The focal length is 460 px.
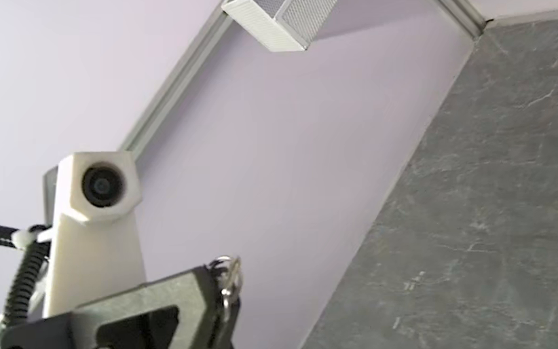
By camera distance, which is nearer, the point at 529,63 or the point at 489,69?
the point at 529,63

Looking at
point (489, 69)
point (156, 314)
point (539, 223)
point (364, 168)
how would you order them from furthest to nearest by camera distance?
point (364, 168) → point (489, 69) → point (539, 223) → point (156, 314)

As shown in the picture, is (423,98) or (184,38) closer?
(184,38)

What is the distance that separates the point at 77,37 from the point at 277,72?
0.29 meters

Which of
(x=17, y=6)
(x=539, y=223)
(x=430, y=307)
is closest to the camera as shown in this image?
(x=539, y=223)

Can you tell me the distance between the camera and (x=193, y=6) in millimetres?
688

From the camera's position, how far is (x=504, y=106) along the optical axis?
632 mm

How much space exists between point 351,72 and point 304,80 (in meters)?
0.09

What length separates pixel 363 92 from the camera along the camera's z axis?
0.78 m

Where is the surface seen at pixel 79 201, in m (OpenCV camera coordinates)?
(-0.093, 0.011, 0.231)

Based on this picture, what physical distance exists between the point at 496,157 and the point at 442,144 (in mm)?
117

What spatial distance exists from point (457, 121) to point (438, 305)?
0.942ft

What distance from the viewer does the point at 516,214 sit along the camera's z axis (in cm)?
52.7

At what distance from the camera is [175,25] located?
685 millimetres

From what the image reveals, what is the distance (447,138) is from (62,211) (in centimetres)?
61.0

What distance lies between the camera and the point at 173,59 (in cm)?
69.3

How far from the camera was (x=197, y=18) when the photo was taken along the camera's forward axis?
27.26 inches

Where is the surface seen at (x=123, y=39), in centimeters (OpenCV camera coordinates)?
(-22.1, -18.6, 67.1)

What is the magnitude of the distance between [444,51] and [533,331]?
1.717 ft

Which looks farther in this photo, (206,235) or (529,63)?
(206,235)

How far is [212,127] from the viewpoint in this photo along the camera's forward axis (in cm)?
72.0

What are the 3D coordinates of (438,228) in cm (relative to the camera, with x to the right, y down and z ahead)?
(22.6, 6.9, 63.3)

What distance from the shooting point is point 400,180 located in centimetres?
76.3
